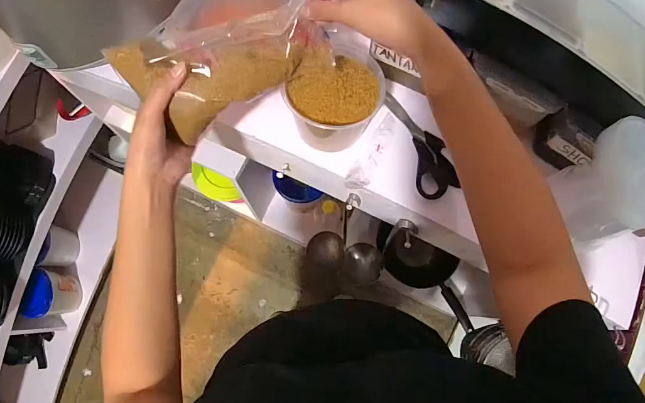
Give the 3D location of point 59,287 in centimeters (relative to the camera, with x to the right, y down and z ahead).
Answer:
(-85.2, 26.2, 101.7)

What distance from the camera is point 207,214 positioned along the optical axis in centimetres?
134.1

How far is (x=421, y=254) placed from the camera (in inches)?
50.69

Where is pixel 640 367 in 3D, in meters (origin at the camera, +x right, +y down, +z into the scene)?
(0.499, 0.238, 0.403)

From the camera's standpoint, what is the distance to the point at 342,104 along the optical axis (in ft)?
1.335

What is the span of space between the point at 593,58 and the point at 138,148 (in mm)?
462

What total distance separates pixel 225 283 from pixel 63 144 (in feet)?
2.338

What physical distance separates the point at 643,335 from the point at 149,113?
2.339 feet

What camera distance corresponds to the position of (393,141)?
50.0cm

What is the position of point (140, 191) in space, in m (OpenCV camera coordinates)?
(-0.169, -0.012, 0.331)

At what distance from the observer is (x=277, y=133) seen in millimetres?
500

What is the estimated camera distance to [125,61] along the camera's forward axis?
12.13 inches

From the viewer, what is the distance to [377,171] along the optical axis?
489mm

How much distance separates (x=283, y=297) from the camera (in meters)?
1.298

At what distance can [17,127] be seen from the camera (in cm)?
79.5

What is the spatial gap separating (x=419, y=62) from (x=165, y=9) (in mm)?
418
